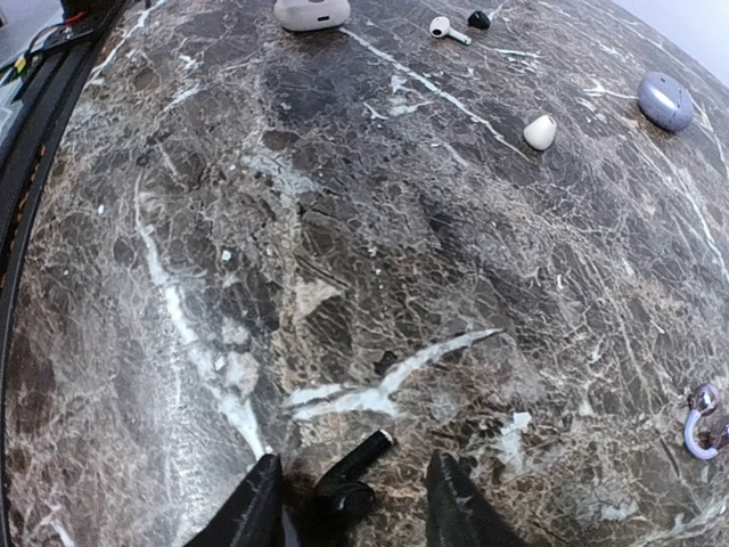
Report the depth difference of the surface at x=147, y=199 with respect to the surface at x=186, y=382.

Around 40 mm deeper.

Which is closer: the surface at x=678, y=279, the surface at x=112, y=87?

The surface at x=678, y=279 is closest.

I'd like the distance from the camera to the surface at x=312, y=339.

Somewhere near 121 mm.

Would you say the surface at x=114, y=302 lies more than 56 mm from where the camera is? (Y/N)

Y

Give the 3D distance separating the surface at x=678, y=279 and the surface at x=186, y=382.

Around 207 mm, point to point.

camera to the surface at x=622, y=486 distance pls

It's roughly 93 mm from the lens.

